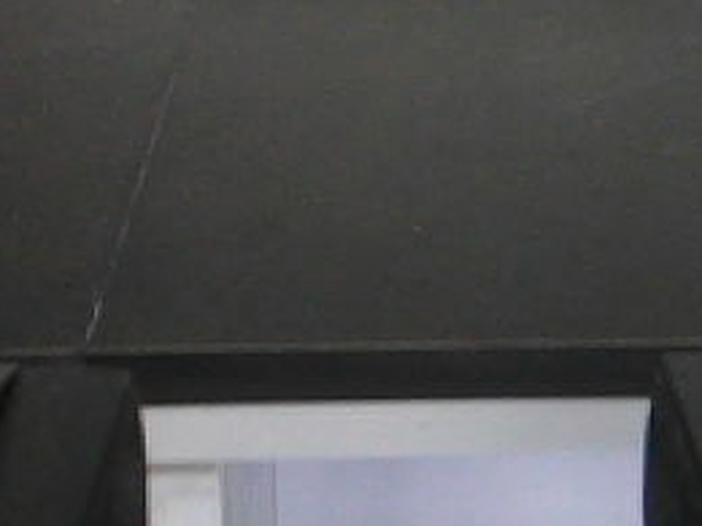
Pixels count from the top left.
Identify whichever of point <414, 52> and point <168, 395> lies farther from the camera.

Point <414, 52> is deeper.

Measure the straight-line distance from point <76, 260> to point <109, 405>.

Best guess: 42.8 centimetres.

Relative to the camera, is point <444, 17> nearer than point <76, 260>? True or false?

False.

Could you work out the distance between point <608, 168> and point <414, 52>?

17.3 centimetres or so.

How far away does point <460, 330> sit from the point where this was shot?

48.5 centimetres from the camera.

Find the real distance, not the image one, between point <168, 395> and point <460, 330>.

Close to 10.6 centimetres.

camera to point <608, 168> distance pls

That's 60.5 centimetres.

